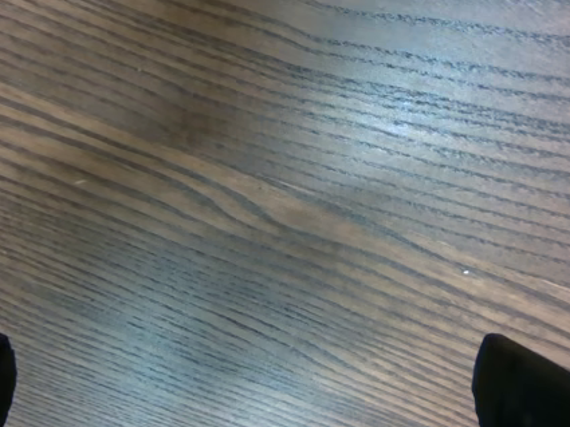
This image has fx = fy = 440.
Input: For this image, determine the depth of the spot at (125, 404). A rough figure will do. Say it as you would aloud.
Output: one hundred eighty-two millimetres
Input: Work out how far the spot at (476, 372) is from the camera's viewpoint. A rough figure will do. Say it as you would aloud.
Output: ninety-four millimetres
Input: From the spot at (133, 264), how far is the spot at (125, 404)? A rough figure will do. Say it as you would aloud.
Output: sixty-five millimetres
Input: How far from the camera would you say the spot at (280, 111) is? A rough figure will do. Say it as you would aloud.
Output: one hundred fifty-four millimetres
Input: Taking depth into account, what's the distance between the spot at (240, 107) and the spot at (247, 165)? A rough figure will do. Say it as you would aloud.
Output: twenty-one millimetres
Input: How far does the camera sit from the spot at (339, 114)? A rough figure will do. Say it as you would aloud.
Output: one hundred fifty-five millimetres
Input: Can you tell how far the spot at (133, 264) is from the camera? A rough figure will do. Say it as you would aloud.
Output: one hundred sixty-seven millimetres
